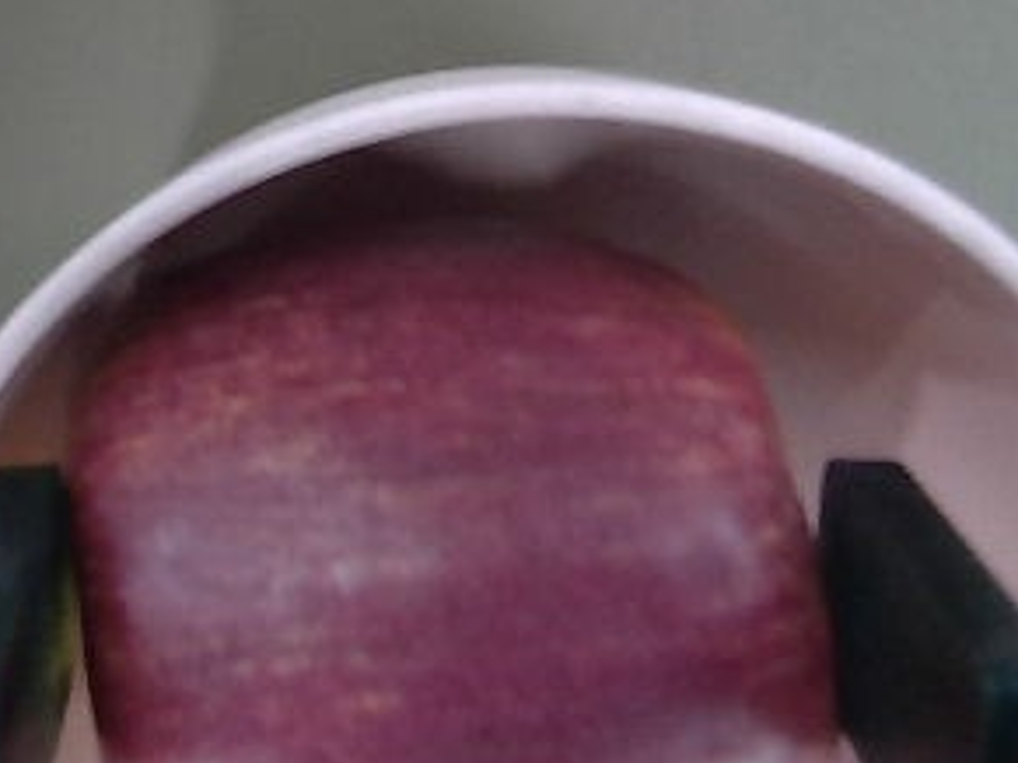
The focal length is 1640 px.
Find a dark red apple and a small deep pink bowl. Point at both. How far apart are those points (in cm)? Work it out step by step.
Dark red apple: pixel (460, 645), depth ≈ 13.2 cm
Small deep pink bowl: pixel (911, 330), depth ≈ 19.0 cm
Offset across the image ≈ 6.0 cm
Depth offset = 19.0 - 13.2 = 5.8 cm
Total distance = sqrt(offset across the image^2 + depth offset^2) = sqrt(6.0^2 + 5.8^2) = 8.3 cm
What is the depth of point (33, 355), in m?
0.178
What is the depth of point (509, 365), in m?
0.141
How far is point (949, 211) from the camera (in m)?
0.184
